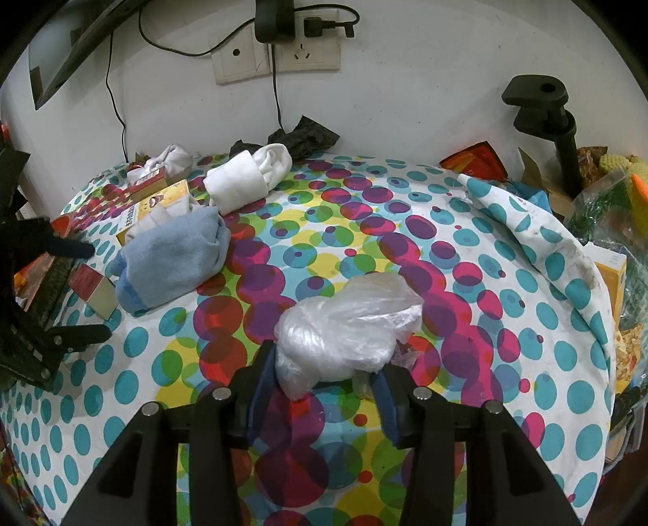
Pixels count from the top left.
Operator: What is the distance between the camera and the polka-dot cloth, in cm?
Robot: 17.4
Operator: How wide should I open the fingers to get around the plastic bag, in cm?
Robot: 3.4
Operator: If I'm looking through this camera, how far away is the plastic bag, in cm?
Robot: 9.3
